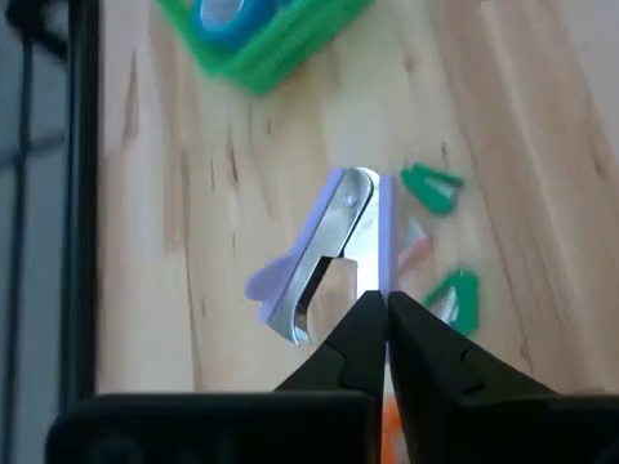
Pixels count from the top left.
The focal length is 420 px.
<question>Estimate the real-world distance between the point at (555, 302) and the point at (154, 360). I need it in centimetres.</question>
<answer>approximately 28.8 centimetres</answer>
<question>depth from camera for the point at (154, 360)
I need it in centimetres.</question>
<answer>approximately 33.4 centimetres</answer>
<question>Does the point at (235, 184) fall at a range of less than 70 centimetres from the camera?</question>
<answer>yes</answer>
